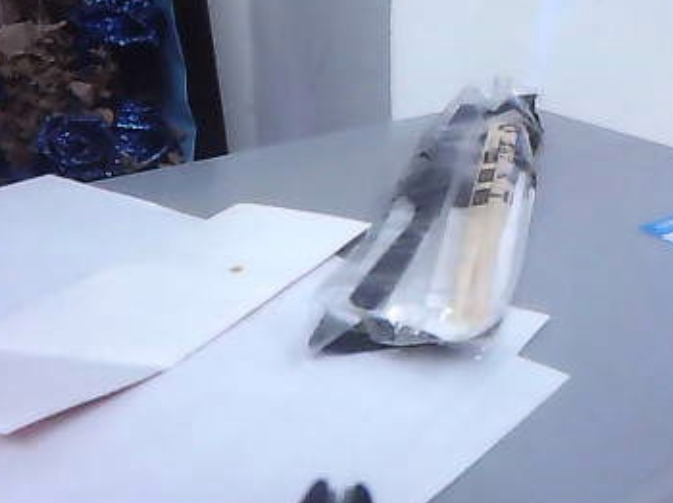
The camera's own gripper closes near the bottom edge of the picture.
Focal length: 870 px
Distance from the claw tips to the plastic-wrapped packet is estimated at 14.7 cm.
